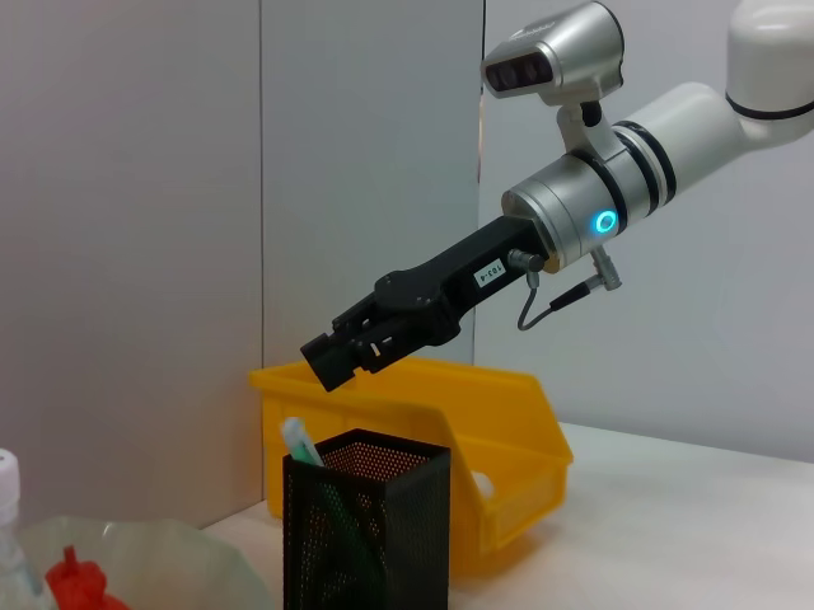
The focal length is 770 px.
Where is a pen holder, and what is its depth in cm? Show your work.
Position in the image: (369, 534)
Opposite edges: (282, 519), (449, 519)
Apparent size = 449 - 282 = 167 px
Physical size ~ 9.7 cm
Distance from the camera = focal length * physical size / apparent size = 770 * 9.7 / 167 = 44.7 cm
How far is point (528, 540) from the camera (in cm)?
59.8
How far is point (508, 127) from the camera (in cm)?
94.6
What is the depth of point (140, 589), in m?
0.453
